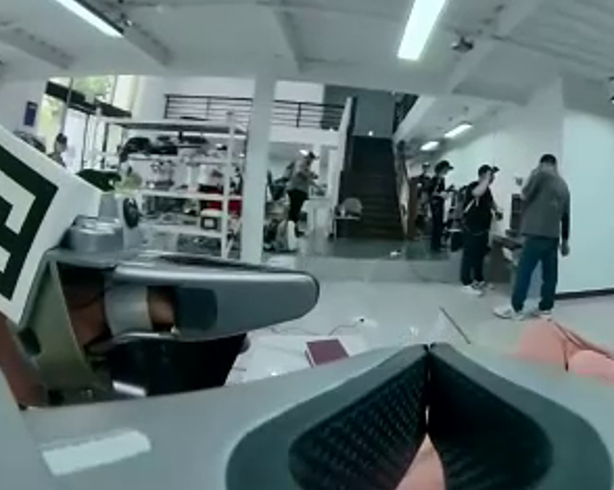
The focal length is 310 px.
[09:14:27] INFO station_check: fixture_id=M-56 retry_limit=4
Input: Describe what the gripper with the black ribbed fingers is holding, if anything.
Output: It doesn't appear to be holding anything, though something pink shows through the gap between its fingers.
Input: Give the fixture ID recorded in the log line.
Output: M-56
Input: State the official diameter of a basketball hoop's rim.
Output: 18 inches (about 46 cm)
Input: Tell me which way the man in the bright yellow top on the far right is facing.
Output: The man on the far right is wearing a grey top, not a bright yellow one, and he is facing away from the camera.
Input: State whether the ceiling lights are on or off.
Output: The ceiling lights are on.
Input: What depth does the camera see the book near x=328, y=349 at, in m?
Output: 1.41
